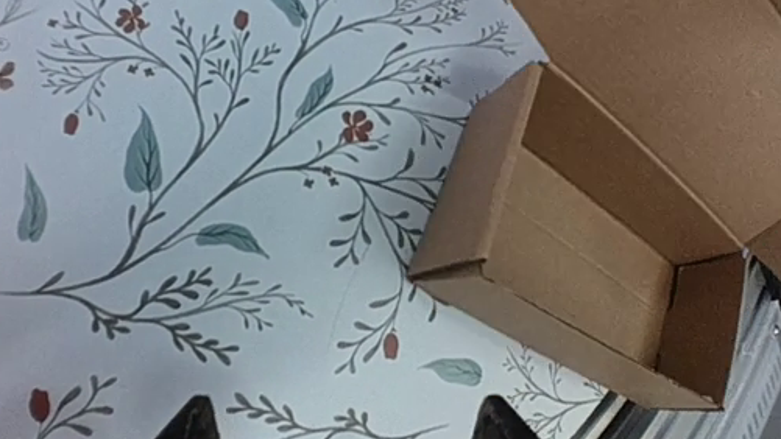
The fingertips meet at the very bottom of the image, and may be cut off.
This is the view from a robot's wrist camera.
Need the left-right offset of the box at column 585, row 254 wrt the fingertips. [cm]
right by 12.4 cm
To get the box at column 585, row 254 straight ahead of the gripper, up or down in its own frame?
down
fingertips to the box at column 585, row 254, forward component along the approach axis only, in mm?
147 mm
